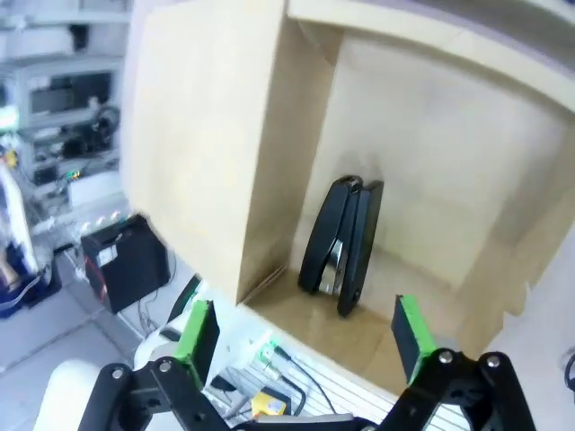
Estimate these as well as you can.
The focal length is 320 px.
<question>Give me the range from the camera to the larger box. Give it in inches.</question>
<answer>7.3 in</answer>
<question>Distance between the black stapler at pixel (338,251) and the larger box at pixel (268,99) please
Give it in inches.</question>
<answer>5.5 in</answer>
<question>Exceeds 5 in in width: the black stapler? Write 1 for yes and 0 for no.</question>
<answer>0</answer>
